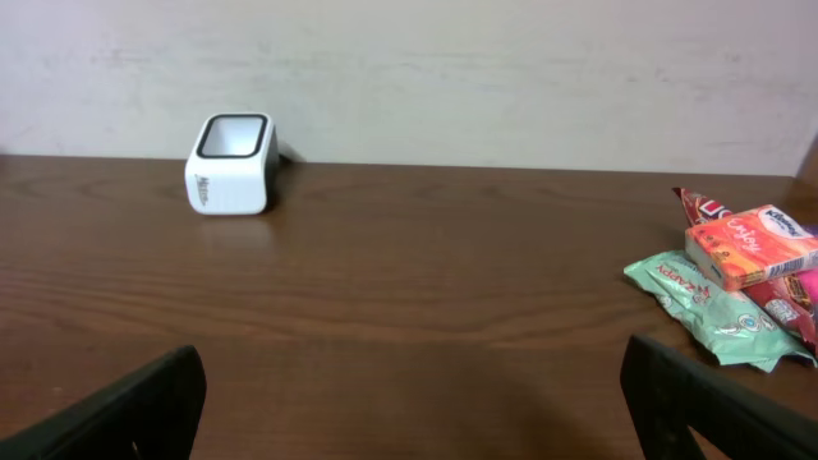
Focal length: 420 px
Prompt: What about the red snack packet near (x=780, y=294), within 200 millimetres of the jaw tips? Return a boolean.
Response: false

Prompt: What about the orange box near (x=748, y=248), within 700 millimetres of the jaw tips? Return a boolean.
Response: true

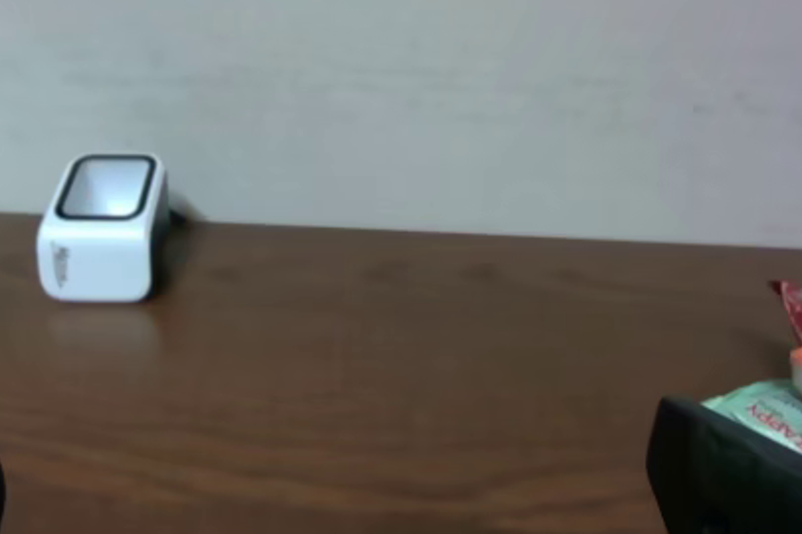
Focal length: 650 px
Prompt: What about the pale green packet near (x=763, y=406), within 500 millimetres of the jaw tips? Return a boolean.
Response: true

